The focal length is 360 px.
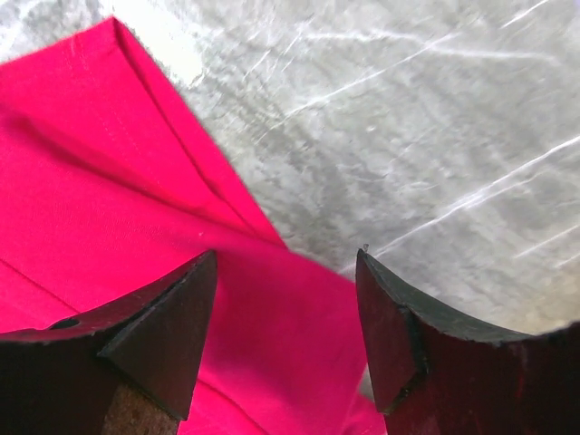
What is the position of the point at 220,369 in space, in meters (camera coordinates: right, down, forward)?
(-0.037, 0.074, 0.172)

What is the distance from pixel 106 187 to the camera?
0.148 m

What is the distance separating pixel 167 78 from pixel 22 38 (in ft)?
0.173

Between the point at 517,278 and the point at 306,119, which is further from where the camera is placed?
the point at 517,278

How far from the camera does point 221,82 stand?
0.145m

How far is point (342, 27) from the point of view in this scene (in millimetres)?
145

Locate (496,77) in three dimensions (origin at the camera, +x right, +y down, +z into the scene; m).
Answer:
(0.089, -0.062, 0.158)

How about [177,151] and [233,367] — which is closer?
[177,151]

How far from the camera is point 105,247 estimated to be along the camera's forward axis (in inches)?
6.02

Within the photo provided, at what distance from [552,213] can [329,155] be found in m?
0.121

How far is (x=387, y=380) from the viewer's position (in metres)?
0.095

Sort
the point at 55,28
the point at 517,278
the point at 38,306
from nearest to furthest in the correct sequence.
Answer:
the point at 55,28 → the point at 38,306 → the point at 517,278

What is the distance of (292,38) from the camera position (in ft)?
0.471

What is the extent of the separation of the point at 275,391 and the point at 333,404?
32mm

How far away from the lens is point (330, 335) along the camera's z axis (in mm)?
178

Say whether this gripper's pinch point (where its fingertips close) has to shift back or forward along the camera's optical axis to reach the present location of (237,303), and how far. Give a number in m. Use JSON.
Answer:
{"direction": "forward", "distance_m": 0.019}

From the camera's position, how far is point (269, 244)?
16.4cm

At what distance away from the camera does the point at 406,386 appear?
0.257 feet

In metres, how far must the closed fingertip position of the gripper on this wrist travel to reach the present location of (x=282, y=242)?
0.018

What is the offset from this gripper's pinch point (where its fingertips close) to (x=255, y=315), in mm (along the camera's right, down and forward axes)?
(-15, 30, 22)

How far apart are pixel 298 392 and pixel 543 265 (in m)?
0.145

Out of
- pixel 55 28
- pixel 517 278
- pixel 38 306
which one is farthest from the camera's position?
pixel 517 278

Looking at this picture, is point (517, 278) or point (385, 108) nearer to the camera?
point (385, 108)

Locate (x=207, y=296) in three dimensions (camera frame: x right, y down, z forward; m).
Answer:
(-0.034, 0.031, 0.134)

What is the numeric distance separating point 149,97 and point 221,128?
0.099 ft

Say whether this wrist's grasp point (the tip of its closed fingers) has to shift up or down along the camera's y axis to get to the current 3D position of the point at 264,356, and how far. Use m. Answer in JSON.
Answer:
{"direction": "down", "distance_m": 0.051}

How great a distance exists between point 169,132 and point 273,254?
0.069 metres
